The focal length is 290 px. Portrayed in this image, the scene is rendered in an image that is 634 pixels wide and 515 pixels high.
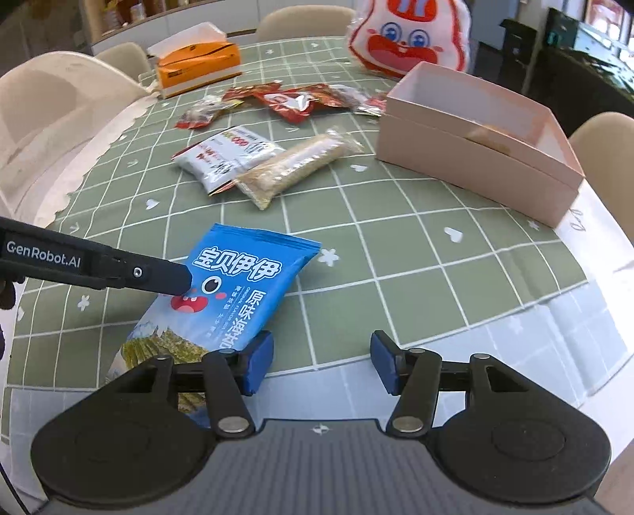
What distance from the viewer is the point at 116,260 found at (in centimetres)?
10.2

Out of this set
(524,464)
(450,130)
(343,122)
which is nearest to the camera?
(524,464)

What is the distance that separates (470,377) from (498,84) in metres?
2.397

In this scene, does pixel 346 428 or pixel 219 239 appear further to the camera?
pixel 219 239

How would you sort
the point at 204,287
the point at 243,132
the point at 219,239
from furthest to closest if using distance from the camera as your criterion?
the point at 243,132 → the point at 219,239 → the point at 204,287

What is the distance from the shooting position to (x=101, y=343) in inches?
6.34

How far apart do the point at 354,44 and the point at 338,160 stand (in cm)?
32.2

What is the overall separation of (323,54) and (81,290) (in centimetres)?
60.6

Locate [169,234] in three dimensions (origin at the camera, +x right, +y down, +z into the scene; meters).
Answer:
(-0.121, -0.027, 0.217)

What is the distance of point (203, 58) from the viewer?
40.3 centimetres

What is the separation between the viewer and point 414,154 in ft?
0.814

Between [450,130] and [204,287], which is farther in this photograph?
[450,130]

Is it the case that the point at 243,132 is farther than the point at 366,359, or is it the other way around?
the point at 243,132

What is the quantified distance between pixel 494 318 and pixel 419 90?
1.110 feet

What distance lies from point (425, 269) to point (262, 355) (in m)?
0.129

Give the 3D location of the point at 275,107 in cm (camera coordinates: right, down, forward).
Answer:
(-5.3, -19.1, 31.5)

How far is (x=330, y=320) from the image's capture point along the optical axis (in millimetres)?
175

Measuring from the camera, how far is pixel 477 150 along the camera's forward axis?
0.213 m

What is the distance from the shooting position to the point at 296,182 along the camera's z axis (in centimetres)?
23.9

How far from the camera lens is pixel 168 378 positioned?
0.236 ft

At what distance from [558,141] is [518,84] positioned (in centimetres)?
219.0

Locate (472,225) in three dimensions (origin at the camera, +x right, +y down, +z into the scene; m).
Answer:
(0.124, -0.034, 0.217)

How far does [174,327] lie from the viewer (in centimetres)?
14.2
